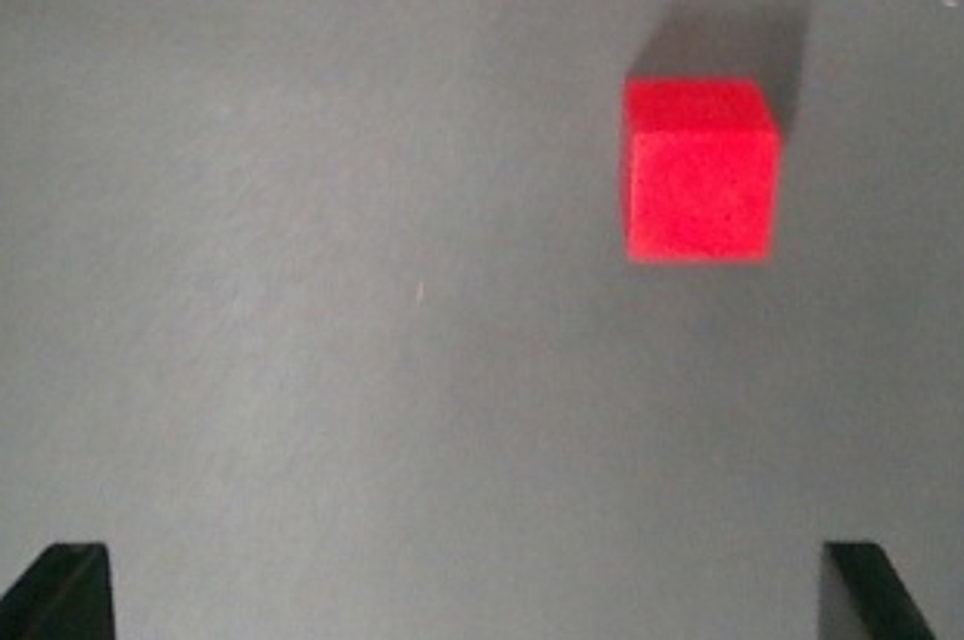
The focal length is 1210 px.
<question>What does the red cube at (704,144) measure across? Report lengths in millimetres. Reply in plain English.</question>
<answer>Just about 36 millimetres.</answer>
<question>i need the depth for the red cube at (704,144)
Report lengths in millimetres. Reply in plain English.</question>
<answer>283 millimetres from the camera.</answer>
